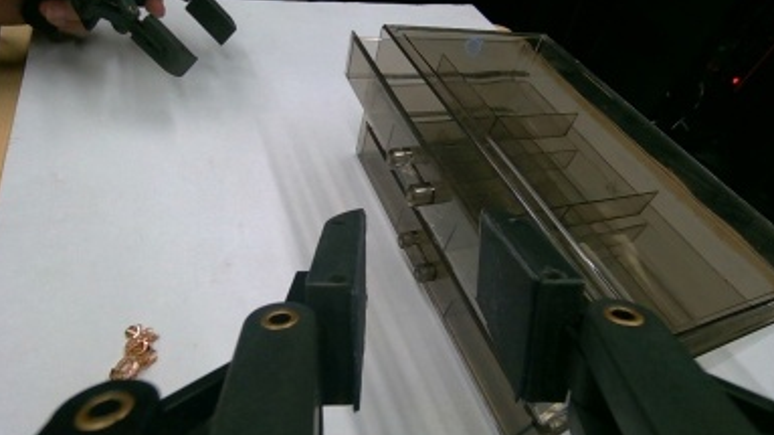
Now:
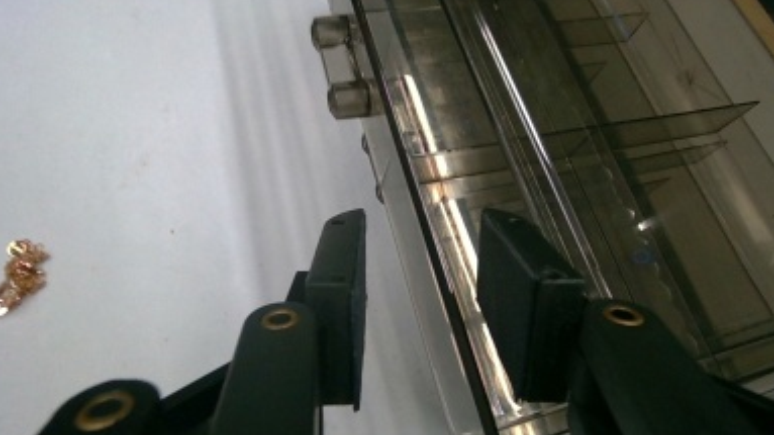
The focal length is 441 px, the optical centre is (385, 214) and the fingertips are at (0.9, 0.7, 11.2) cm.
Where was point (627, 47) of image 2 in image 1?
[567, 171]
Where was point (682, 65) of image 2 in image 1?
[606, 179]
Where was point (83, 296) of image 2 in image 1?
[190, 367]
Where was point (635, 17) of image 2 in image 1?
[569, 152]
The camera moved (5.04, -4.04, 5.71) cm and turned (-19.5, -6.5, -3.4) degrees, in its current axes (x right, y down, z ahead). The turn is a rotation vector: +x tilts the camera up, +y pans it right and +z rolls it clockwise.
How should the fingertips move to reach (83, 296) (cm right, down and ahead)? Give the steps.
Same point in image 1: (190, 367)
Lens distortion: small
Without the rotation = (190, 367) rotated by (19.5, 6.5, 3.4) degrees = (252, 199)
Parallax in x = 252 - 83 = 169 px
Pixels from centre = 252 - 385 = -133 px
Depth = (focal length · move right - pixels from centre · move ahead) / parallax = (441 · 5.04 - (-133) · 5.71) / 169 = (2222.64 - (-759.43)) / 169 = 2982.07 / 169 = 17.6 cm
Right of the camera = (x - centre x) · depth / focal length = (83 - 385) · 17.6 / 441 = -12.1 cm
Down from the camera = (y - centre y) · depth / focal length = (296 - 214) · 17.6 / 441 = 3.3 cm
Offset = (right, down, depth) - fingertips = (-12.1, 3.3, 17.6) - (0.9, 0.7, 11.2) = (-13.0, 2.6, 6.4) cm
Between the fingers? no
